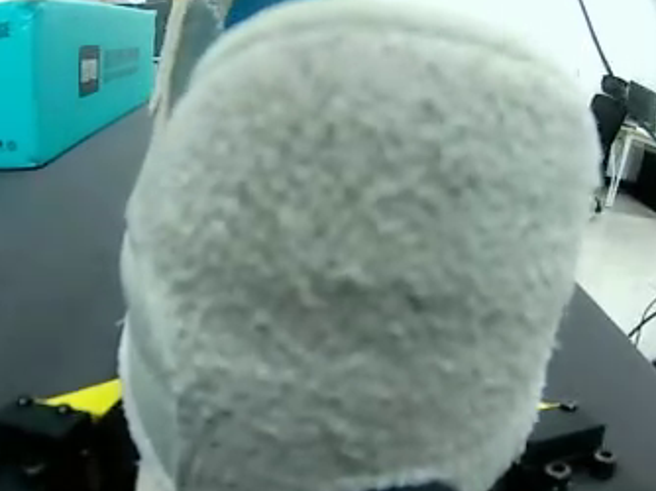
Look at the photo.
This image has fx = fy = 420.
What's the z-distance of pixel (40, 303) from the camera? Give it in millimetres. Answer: 153 millimetres from the camera.
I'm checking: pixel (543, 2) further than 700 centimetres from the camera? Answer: No
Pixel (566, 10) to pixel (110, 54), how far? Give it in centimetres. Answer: I get 380.8 centimetres.
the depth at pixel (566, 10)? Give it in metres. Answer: About 2.761 metres from the camera.
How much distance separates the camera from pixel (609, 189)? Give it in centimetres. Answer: Approximately 293.1 centimetres.
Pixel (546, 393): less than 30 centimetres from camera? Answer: Yes
